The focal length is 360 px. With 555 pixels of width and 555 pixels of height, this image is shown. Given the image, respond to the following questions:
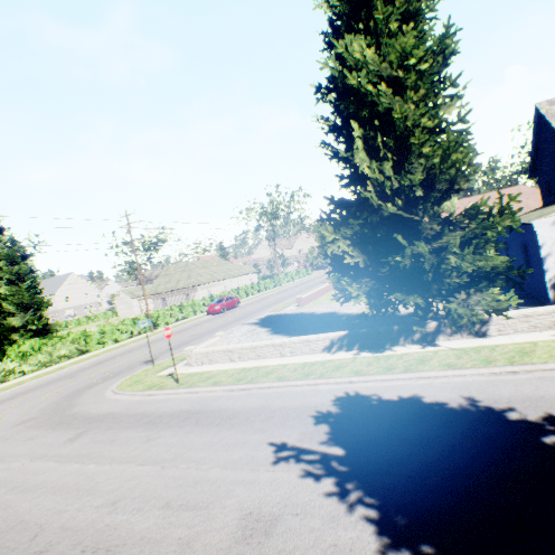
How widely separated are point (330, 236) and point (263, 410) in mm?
6028

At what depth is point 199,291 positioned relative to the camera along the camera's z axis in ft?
192

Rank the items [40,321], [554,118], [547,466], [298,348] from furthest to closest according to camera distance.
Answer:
1. [40,321]
2. [554,118]
3. [298,348]
4. [547,466]

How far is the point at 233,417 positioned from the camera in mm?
10032

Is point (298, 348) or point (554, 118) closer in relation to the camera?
point (298, 348)

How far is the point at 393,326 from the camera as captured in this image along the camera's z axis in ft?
42.7

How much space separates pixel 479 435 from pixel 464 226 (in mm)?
7865

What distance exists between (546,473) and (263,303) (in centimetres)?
3518

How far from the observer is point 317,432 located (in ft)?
26.6

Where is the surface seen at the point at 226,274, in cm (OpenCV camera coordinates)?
(-950, -51, 6758)

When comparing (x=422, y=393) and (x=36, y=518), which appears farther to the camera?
(x=422, y=393)

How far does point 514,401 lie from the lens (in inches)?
297

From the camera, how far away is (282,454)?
751 cm

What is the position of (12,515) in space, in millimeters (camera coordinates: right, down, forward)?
(-5440, 4899, 7564)

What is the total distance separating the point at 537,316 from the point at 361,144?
7.88 meters

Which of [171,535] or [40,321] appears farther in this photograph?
[40,321]

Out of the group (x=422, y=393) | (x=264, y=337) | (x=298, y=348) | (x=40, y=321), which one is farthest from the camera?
(x=40, y=321)

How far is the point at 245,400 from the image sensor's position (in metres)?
11.2

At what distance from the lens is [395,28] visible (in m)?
11.4

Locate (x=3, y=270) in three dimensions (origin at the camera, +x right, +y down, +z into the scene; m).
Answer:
(-27.27, -0.72, 36.47)

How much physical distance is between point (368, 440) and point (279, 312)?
2205 cm

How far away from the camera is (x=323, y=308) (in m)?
26.8

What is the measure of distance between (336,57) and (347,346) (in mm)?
11886
